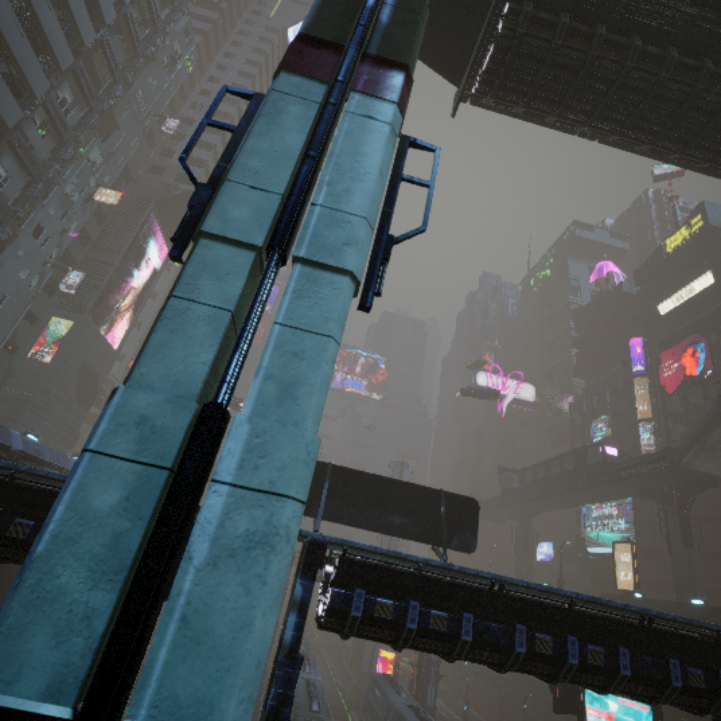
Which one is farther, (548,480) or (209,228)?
(548,480)

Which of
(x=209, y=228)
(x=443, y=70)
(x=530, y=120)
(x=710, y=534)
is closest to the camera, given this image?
(x=209, y=228)

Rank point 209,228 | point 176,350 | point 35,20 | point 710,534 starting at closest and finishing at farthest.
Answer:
1. point 176,350
2. point 209,228
3. point 35,20
4. point 710,534

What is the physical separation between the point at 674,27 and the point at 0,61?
3313 centimetres

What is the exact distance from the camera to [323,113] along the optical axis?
6.14 meters

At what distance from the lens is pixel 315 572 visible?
1061 cm

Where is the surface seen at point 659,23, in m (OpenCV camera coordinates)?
(10.00, -11.28, 13.53)

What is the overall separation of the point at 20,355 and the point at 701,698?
156 feet

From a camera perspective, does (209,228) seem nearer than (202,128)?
Yes

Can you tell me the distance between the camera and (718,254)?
46.9m

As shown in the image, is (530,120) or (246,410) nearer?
(246,410)

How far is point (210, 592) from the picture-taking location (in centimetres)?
375

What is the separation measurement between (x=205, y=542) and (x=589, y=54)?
17969mm

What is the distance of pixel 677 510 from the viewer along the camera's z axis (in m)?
35.6

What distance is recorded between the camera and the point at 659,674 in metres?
10.9

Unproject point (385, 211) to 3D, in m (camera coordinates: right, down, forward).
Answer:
(0.36, -2.18, 6.14)

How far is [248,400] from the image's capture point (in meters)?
4.49

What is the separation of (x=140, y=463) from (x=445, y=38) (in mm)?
18847

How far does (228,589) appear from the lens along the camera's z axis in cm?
378

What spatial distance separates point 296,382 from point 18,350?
44.7 meters

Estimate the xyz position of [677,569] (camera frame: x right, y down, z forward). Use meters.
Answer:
(24.51, 16.07, 33.88)

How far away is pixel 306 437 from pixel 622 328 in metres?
65.9

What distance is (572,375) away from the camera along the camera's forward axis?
77903 mm
